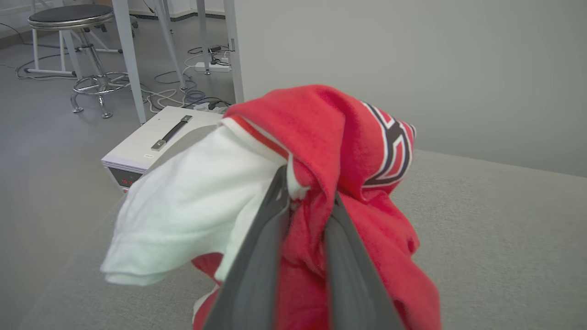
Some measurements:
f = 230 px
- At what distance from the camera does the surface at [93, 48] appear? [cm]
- Approximately 99.6 cm.
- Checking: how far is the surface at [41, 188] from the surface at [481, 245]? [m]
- Approximately 1.234 m.
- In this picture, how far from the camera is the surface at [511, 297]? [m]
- Approximately 0.235 m.
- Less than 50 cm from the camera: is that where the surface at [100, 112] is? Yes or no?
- No.
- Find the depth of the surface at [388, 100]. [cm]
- Approximately 60.4 cm.
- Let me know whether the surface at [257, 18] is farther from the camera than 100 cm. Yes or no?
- No.
